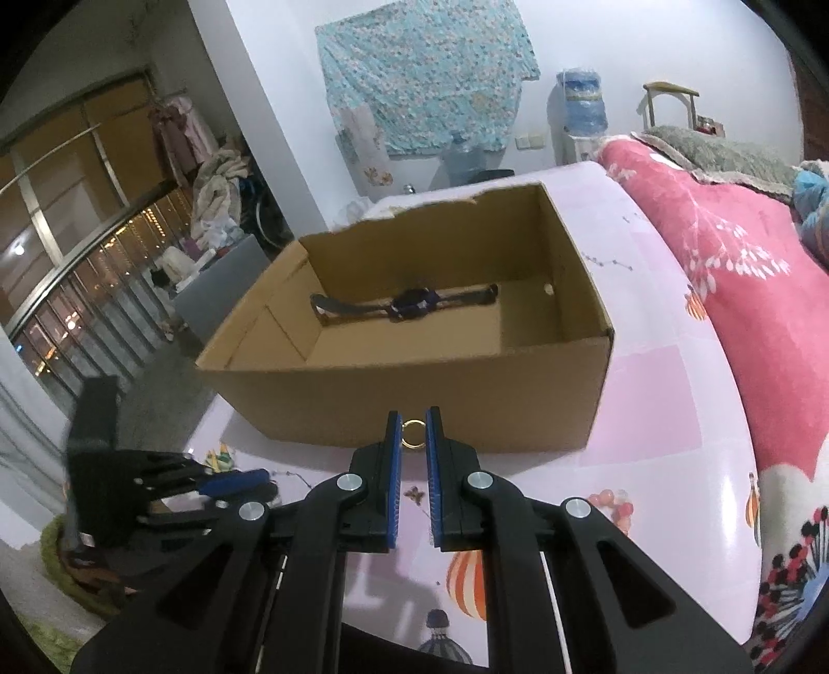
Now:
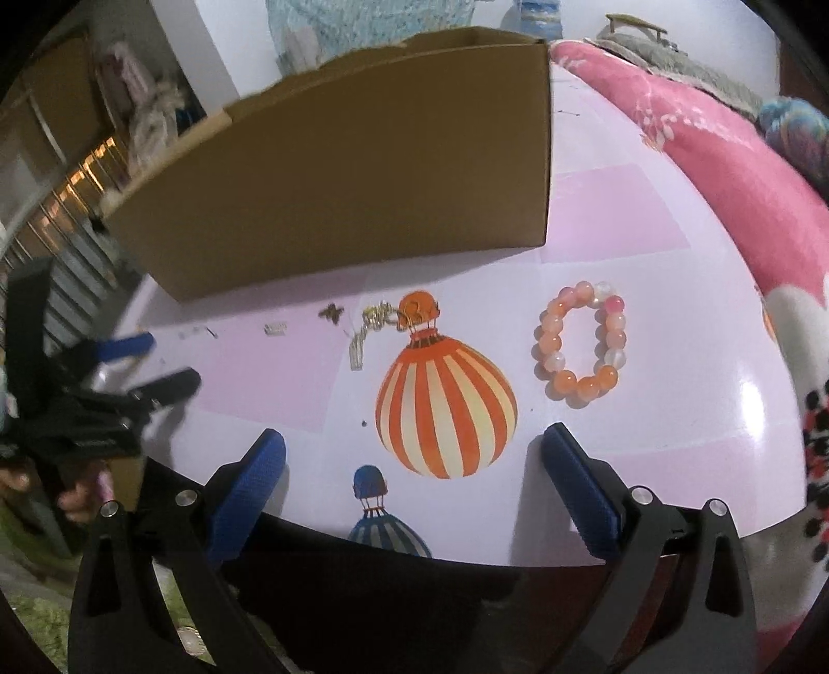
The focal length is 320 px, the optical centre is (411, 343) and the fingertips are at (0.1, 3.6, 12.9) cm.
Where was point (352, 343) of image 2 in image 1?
[431, 524]
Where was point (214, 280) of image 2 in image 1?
[306, 437]
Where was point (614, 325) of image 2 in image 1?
[622, 526]
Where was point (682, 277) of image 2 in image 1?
[687, 478]
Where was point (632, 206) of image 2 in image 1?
[664, 401]
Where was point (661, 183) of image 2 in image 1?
[694, 366]
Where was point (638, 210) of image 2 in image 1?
[668, 406]
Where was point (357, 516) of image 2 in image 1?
[426, 637]
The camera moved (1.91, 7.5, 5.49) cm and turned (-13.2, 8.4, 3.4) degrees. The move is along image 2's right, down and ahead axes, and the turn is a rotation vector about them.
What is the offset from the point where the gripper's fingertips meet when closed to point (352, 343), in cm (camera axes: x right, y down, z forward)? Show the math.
Same point in image 1: (431, 524)
Lens distortion: too large to triangulate
Estimated depth ≈ 16.1 cm
Right of the camera = (x - centre x) · depth / focal length = (352 - 411) · 16.1 / 320 = -3.0 cm
Down from the camera = (y - centre y) · depth / focal length = (343 - 343) · 16.1 / 320 = 0.0 cm
Offset = (right, down, depth) - fingertips = (-3.0, 0.0, 16.1) - (0.1, 3.6, 12.9) = (-3.1, -3.6, 3.2) cm
Between the fingers? no
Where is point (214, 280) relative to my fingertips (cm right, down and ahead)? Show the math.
Same point in image 1: (306, 437)
Lens distortion: too large to triangulate
Estimated depth ≈ 20.3 cm
Right of the camera ≈ -14.7 cm
Down from the camera ≈ -4.7 cm
Offset = (right, down, depth) - fingertips = (-14.7, -4.7, 20.3) - (0.1, 3.6, 12.9) = (-14.8, -8.3, 7.4) cm
Between the fingers? no
